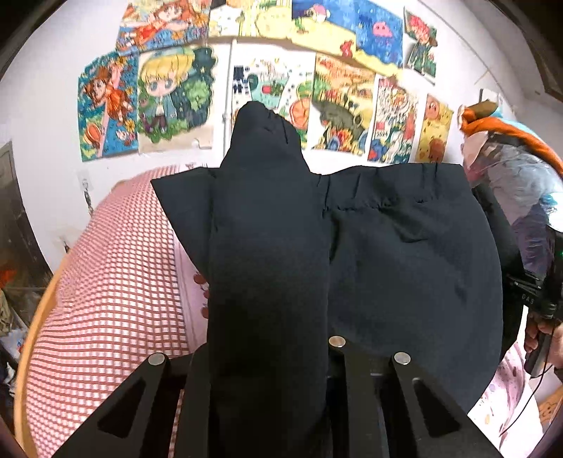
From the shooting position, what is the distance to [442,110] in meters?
0.70

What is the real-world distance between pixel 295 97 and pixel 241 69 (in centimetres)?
19.3

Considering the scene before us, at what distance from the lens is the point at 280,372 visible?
0.07 metres

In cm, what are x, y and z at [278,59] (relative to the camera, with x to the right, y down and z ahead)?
(0.0, -56.5, 48.5)

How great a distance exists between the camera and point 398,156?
806mm

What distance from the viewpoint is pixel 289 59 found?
1.614 feet

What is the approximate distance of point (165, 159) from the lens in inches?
22.47

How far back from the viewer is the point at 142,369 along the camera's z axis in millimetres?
60

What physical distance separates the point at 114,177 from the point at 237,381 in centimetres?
74.2

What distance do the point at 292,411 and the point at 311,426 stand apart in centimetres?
1.0

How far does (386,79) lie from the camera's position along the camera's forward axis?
0.58 meters

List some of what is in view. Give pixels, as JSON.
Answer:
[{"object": "black garment", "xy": [405, 254]}]

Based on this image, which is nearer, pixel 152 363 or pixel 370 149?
pixel 152 363

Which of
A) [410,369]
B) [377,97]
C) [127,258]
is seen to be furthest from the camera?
[377,97]

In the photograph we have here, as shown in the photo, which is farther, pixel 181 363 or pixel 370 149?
pixel 370 149

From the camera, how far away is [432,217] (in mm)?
204

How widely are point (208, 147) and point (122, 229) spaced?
1.410 feet

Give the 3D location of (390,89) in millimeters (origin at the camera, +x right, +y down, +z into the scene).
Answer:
(446, -612, 613)
